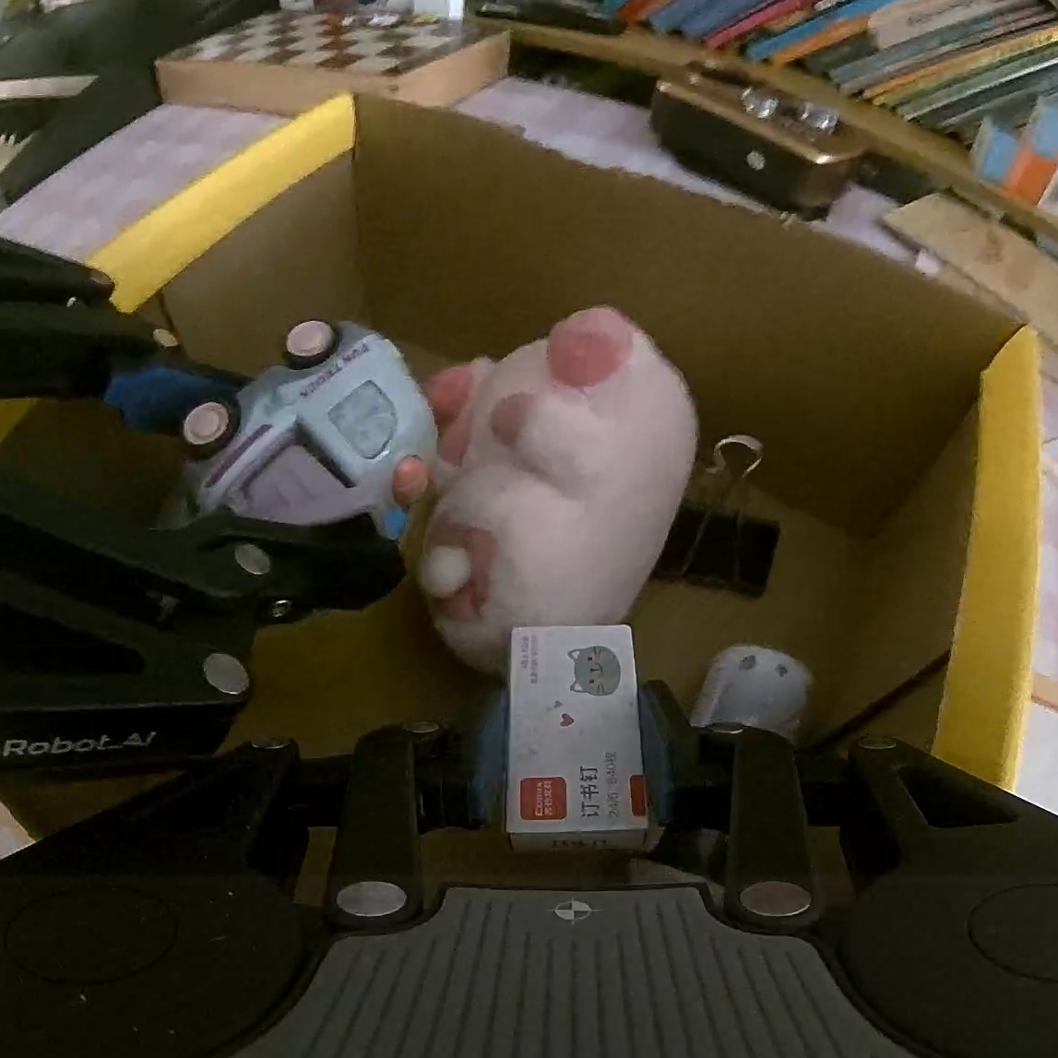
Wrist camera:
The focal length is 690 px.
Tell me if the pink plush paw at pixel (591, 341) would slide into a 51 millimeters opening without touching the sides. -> yes
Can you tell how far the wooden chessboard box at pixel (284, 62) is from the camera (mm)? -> 387 millimeters
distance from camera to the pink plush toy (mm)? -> 175 millimeters
